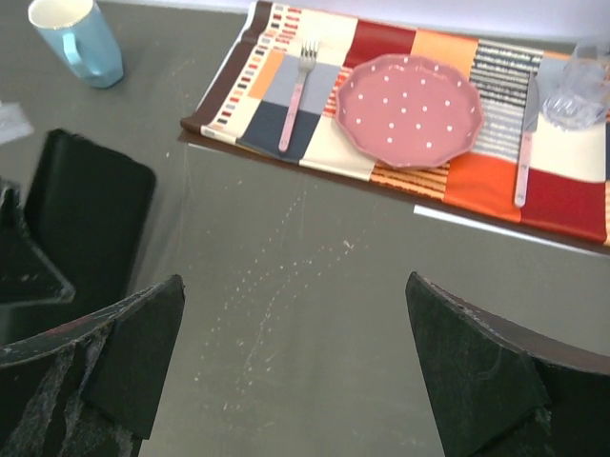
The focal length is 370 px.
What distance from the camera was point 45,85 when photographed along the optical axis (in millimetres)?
573

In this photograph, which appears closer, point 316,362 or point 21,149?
point 316,362

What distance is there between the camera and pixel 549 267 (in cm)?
42.1

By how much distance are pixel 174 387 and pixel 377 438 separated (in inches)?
8.24

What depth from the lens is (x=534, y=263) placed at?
1.391ft

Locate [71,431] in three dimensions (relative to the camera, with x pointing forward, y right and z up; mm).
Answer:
(75, -48, -41)

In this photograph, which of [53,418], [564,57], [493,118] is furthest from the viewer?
[564,57]

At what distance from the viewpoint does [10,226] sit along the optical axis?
11.73 inches

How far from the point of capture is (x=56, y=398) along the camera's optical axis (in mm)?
71

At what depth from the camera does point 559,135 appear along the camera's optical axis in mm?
492

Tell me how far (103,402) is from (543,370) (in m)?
0.10

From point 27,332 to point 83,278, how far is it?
6.4 cm

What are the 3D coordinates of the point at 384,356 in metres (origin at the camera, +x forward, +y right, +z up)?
(0.388, 0.083, -0.130)

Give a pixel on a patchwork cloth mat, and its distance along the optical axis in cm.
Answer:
(572, 195), 45.1 cm

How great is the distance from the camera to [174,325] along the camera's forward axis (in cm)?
13.8

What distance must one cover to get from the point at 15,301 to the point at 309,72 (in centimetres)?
46.0

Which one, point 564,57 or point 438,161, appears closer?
point 438,161

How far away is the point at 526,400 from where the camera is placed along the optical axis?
0.237ft
